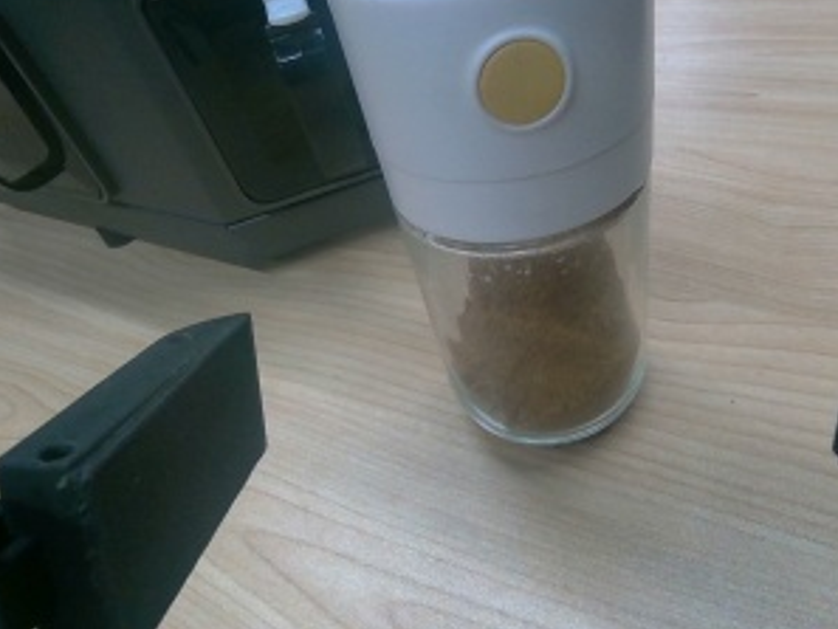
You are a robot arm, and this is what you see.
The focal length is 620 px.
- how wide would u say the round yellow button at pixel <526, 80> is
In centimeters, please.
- 1.4cm
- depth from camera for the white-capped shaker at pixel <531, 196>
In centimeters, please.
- 11.0cm
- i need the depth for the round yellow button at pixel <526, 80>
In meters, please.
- 0.096m
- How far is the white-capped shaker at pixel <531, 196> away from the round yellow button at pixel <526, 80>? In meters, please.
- 0.021m
